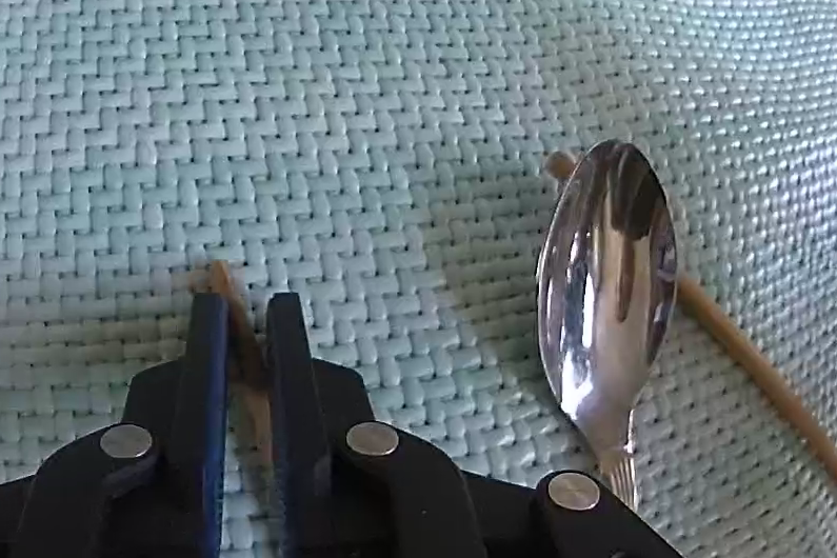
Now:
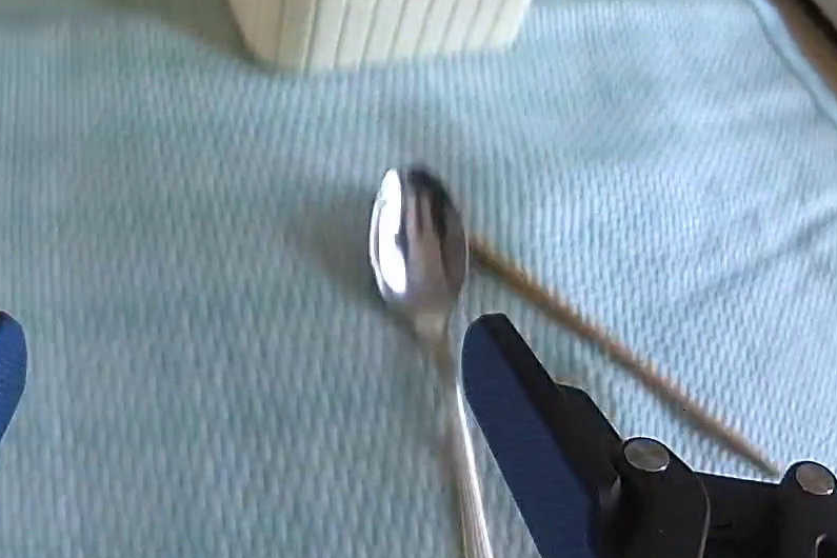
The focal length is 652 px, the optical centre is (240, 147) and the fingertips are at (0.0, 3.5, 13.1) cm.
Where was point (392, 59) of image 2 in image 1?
out of view
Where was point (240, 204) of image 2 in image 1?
[302, 167]
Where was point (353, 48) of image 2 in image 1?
out of view
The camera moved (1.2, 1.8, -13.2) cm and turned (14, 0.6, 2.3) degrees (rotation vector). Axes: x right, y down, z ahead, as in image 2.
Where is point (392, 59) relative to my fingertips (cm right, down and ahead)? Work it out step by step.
Match in image 1: out of view, so can't triangulate
Depth ≈ 32.2 cm
Right of the camera ≈ 7.7 cm
Down from the camera ≈ -4.5 cm
Offset = (right, down, depth) − fingertips = (7.7, -4.5, 32.2) − (0.0, 3.5, 13.1) = (7.7, -8.0, 19.1) cm
Between the fingers? no
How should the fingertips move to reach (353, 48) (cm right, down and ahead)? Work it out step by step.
Match in image 1: out of view, so can't triangulate
Depth ≈ 30.9 cm
Right of the camera = (x − centre x) × depth / focal length = (353 − 240) × 30.9 / 652 = 5.4 cm
Down from the camera = (y − centre y) × depth / focal length = (48 − 147) × 30.9 / 652 = -4.7 cm
Offset = (right, down, depth) − fingertips = (5.4, -4.7, 30.9) − (0.0, 3.5, 13.1) = (5.4, -8.2, 17.8) cm
Between the fingers? no
